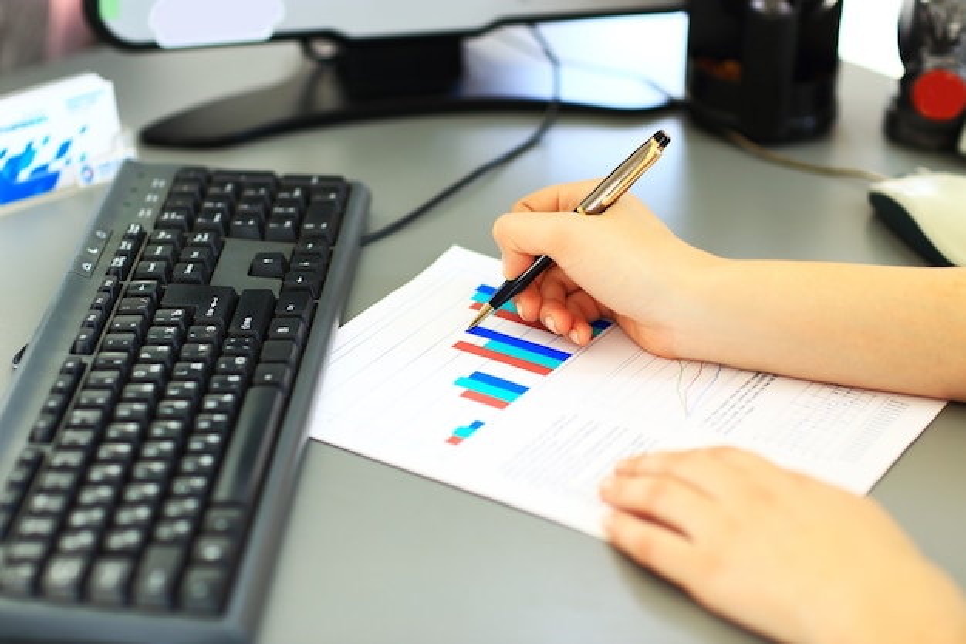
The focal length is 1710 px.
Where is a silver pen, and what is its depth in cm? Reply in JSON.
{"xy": [585, 207], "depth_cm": 71.6}
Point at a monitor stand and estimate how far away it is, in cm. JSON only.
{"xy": [423, 85], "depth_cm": 93.0}
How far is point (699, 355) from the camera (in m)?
0.69
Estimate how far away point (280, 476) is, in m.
0.61
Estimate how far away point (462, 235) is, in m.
0.80
